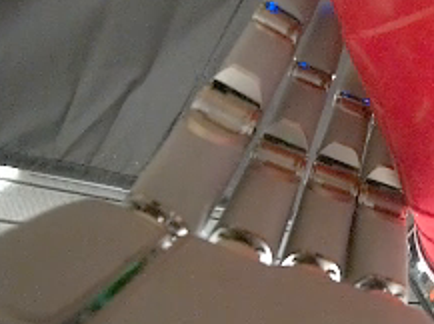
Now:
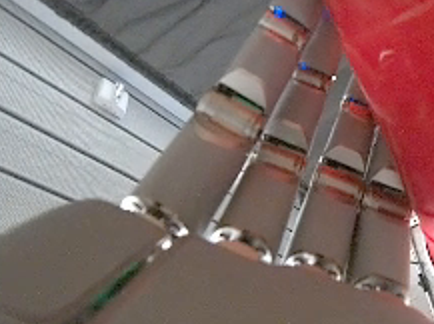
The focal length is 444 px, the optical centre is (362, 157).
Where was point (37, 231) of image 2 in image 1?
on the gripper
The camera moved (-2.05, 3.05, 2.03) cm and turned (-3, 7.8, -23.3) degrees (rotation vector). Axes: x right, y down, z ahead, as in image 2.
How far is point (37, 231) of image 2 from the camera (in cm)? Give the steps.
Match in image 1: it moves with the camera, so can't triangulate
Depth by eye ≈ 6.7 cm
